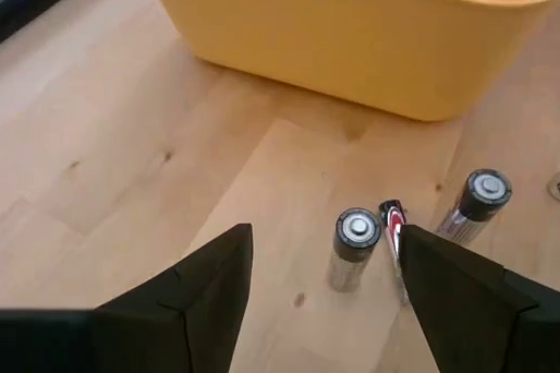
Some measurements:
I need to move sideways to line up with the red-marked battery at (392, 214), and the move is 0.031 meters right.
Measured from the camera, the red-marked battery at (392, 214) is 0.156 meters away.
